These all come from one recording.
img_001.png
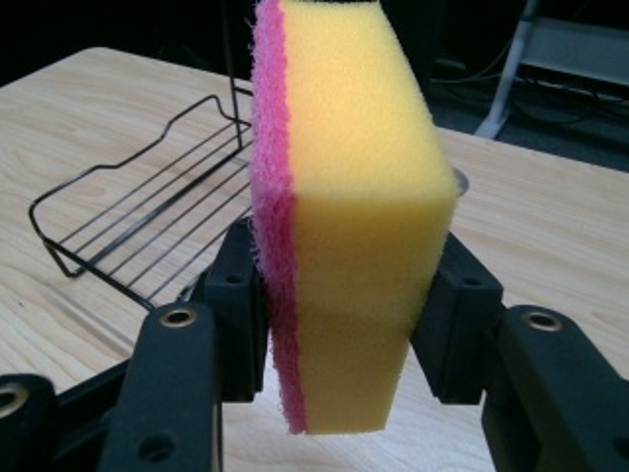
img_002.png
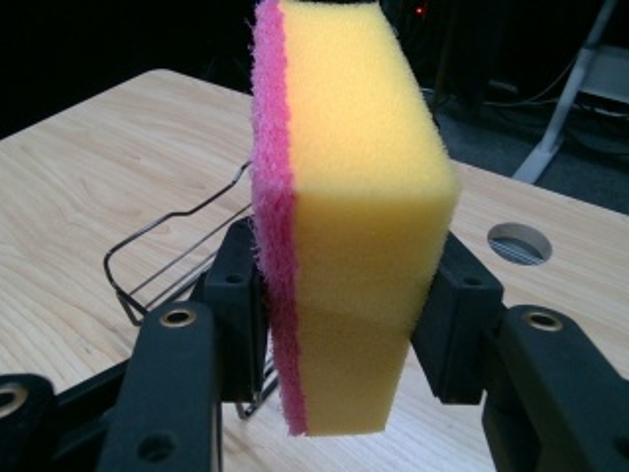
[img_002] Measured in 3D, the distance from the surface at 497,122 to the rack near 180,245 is 172.6 centimeters.
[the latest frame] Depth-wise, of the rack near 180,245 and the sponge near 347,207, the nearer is the sponge.
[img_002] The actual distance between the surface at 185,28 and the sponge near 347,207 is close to 146.4 centimeters.
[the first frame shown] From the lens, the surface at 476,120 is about 169.7 centimeters away.
